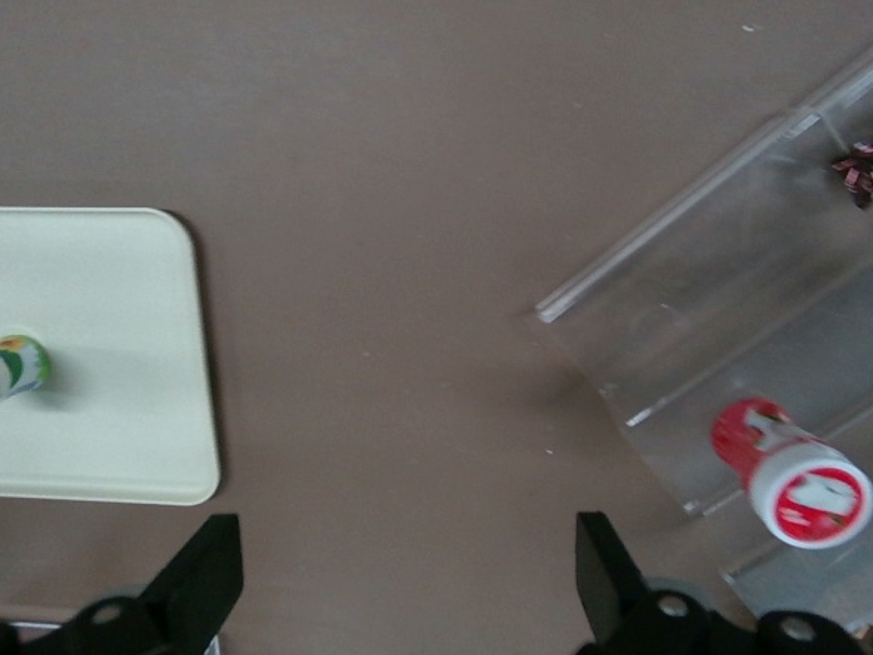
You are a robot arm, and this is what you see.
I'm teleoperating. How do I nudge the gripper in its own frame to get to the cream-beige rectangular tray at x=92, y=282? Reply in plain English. Using the gripper's own axes, the move from the fingertips to the cream-beige rectangular tray at x=92, y=282 is 28.8 cm to the left, 4.4 cm up and 32.6 cm forward.
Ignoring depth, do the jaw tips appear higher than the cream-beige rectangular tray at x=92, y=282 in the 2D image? No.
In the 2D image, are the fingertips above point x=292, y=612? Yes.
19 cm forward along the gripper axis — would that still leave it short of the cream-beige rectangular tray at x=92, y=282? yes
